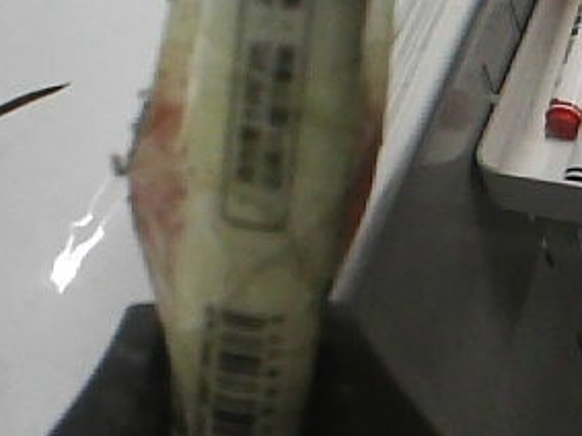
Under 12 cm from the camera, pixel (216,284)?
Yes.
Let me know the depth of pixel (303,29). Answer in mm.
84 mm.
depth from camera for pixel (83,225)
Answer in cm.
22.2 cm.
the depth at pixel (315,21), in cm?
8.4 cm.
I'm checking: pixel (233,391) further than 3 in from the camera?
Yes.
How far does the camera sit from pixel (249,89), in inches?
3.4 in.
